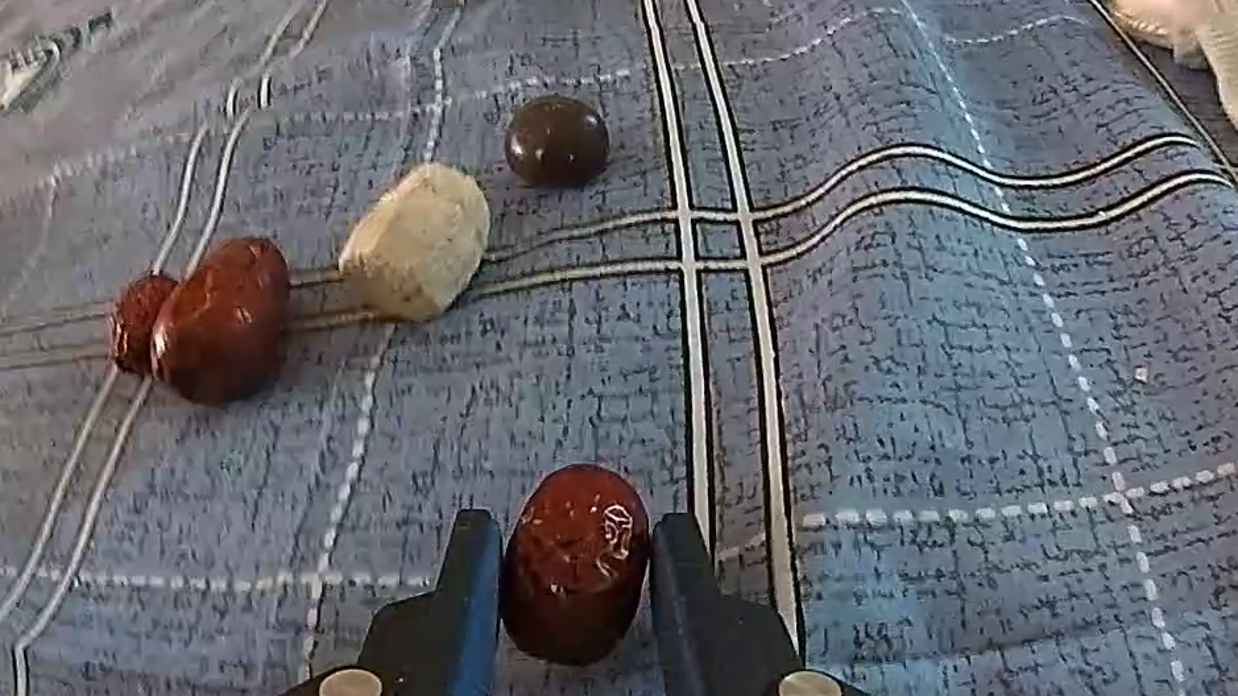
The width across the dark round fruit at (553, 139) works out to 3 centimeters.
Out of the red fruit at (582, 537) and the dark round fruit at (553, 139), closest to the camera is the red fruit.
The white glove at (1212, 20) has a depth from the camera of 18 centimeters.
